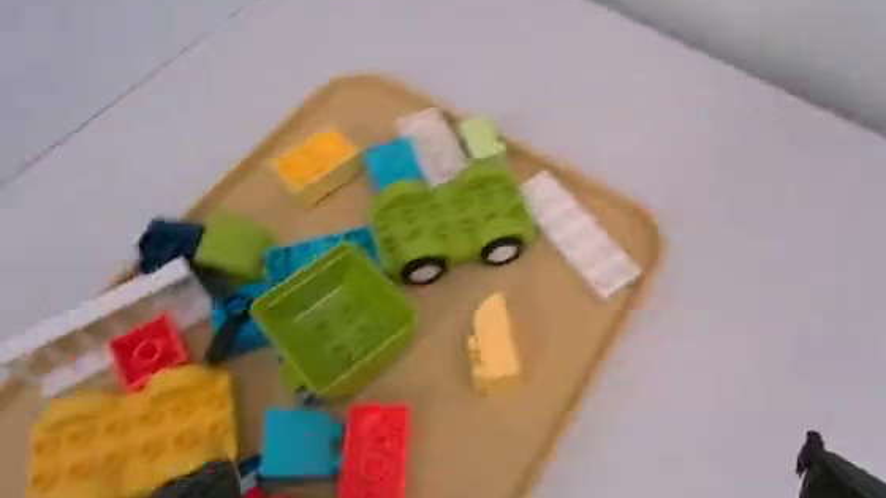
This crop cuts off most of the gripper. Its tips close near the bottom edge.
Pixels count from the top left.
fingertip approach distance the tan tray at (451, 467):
17.6 cm
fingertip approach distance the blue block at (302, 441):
16.3 cm
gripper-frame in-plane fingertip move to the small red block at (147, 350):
left by 20.1 cm, then down by 11.3 cm
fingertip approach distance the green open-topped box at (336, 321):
21.9 cm
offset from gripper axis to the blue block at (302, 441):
left by 10.7 cm, then down by 13.8 cm
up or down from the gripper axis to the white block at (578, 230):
down
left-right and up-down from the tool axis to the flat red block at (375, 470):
left by 7.4 cm, then down by 15.9 cm
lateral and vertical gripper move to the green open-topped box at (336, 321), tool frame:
left by 10.1 cm, then down by 10.3 cm
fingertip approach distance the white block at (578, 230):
29.3 cm
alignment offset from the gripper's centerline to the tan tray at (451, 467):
left by 3.7 cm, then down by 16.7 cm
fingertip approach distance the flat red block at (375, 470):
16.5 cm
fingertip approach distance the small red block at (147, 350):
20.6 cm
